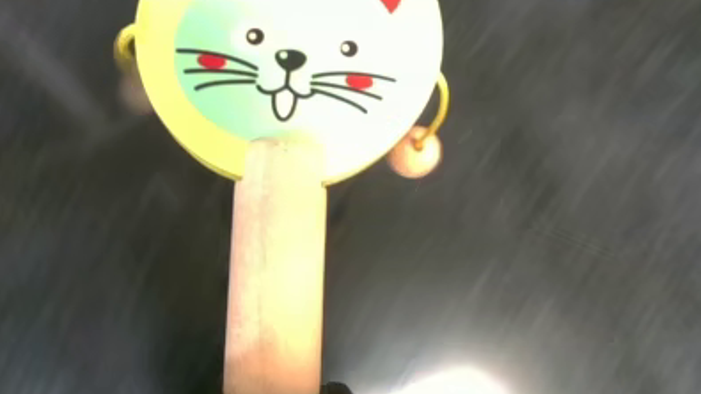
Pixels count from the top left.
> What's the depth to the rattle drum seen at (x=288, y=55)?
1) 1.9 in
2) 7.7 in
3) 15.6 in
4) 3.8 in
4
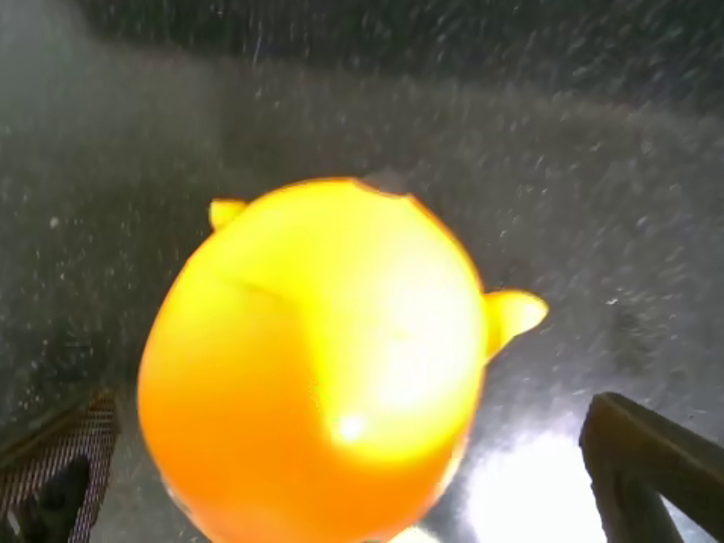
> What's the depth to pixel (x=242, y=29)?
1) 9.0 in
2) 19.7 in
1
